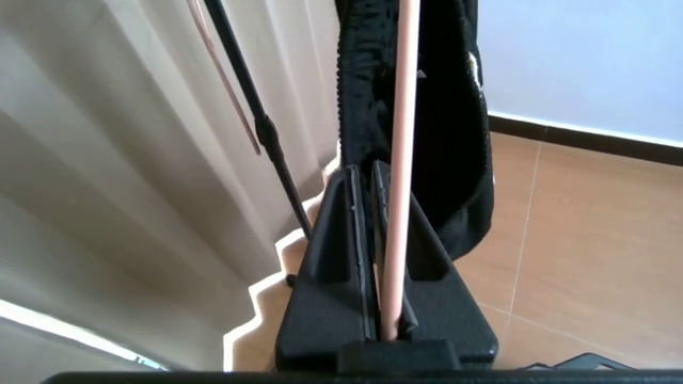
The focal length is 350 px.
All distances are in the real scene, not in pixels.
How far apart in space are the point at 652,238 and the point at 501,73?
804mm

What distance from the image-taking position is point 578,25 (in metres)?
1.176

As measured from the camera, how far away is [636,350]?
39.00 inches

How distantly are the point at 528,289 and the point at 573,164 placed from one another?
24.44 inches

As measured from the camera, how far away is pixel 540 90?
4.609 ft

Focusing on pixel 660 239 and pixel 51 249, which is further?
pixel 660 239

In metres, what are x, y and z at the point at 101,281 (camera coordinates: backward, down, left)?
(-0.693, 0.183, 0.474)

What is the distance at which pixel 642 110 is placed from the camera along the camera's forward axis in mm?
1300

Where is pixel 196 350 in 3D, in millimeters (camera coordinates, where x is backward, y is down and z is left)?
(-1003, 464, 409)

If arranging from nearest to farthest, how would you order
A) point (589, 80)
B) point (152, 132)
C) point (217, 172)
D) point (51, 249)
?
point (51, 249) < point (152, 132) < point (217, 172) < point (589, 80)

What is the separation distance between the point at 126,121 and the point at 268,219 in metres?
0.668

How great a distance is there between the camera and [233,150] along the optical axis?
0.980 m

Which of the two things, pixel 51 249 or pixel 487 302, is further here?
pixel 487 302

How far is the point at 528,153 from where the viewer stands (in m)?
1.501

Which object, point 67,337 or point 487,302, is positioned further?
point 487,302

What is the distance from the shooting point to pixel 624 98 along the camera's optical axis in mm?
1295

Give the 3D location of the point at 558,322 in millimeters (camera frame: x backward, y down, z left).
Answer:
(-1065, 409, -680)

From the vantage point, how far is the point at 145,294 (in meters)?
0.814

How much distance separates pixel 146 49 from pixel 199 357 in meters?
0.832

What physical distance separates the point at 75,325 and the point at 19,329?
9.6 centimetres

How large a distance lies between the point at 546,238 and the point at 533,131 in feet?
1.741

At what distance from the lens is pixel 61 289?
60.2cm

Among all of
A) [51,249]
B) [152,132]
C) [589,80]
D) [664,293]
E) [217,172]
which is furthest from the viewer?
[589,80]
